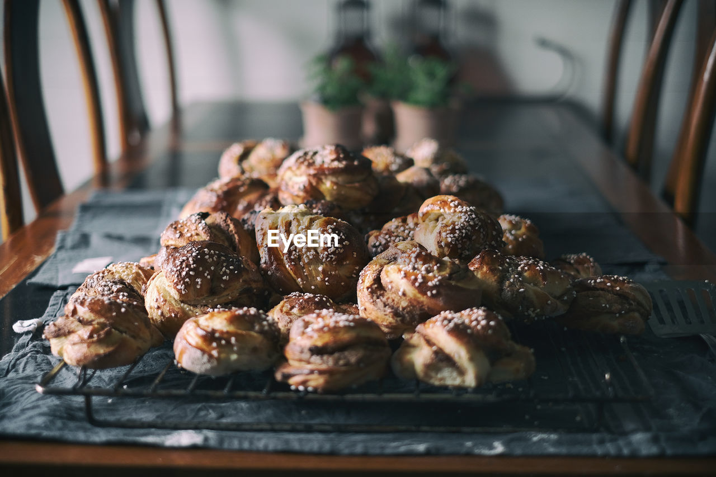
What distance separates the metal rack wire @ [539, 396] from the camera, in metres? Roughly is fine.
It's about 0.71 metres away.
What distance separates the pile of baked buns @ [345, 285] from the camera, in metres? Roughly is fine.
It's about 0.84 metres away.
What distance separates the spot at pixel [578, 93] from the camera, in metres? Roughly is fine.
It's about 2.15 metres away.
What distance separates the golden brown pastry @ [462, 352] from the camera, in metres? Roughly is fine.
It's about 0.74 metres away.
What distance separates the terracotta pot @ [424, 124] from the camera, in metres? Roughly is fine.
It's about 1.47 metres away.
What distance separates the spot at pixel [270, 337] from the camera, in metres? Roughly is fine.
It's about 0.76 metres away.
